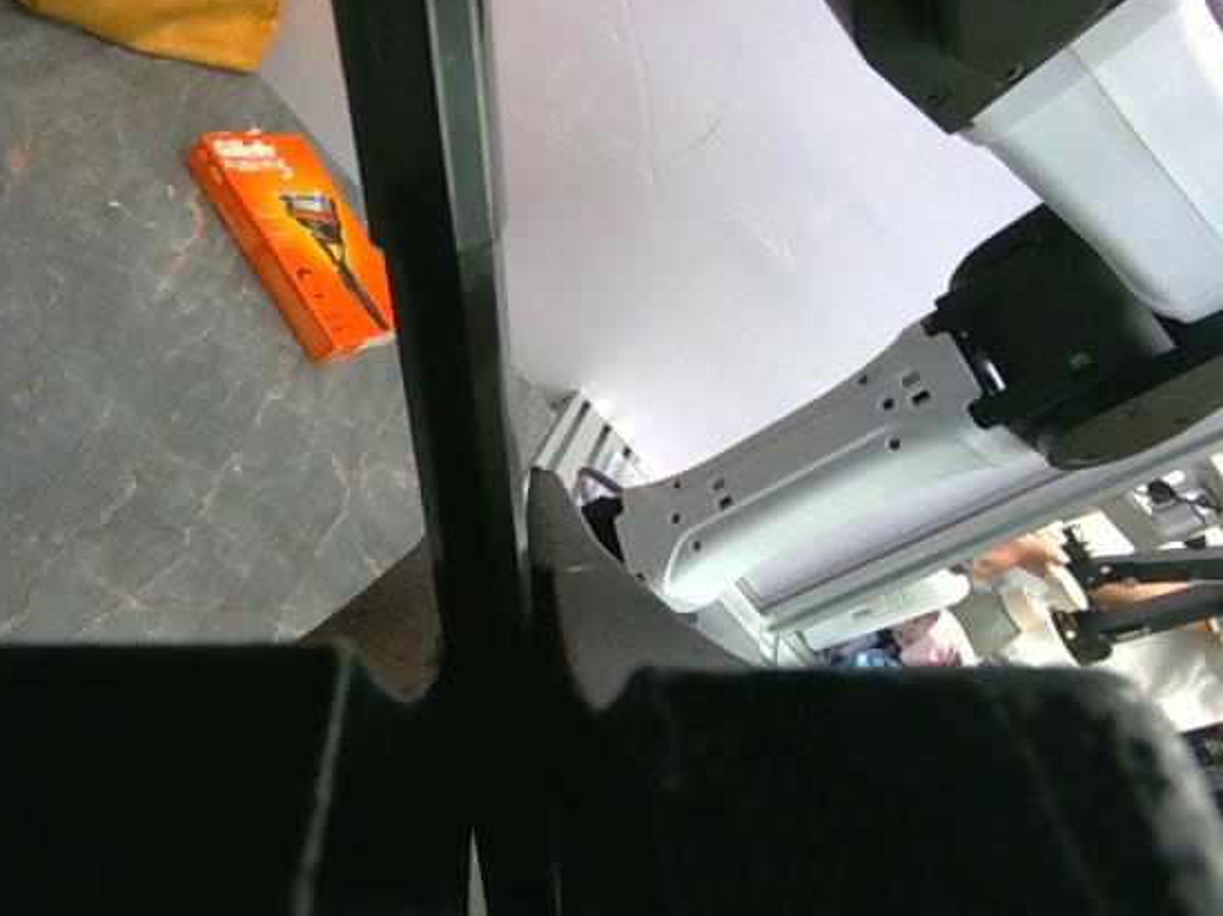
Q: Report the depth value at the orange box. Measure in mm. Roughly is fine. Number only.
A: 616
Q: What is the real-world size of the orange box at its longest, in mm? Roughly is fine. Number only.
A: 184
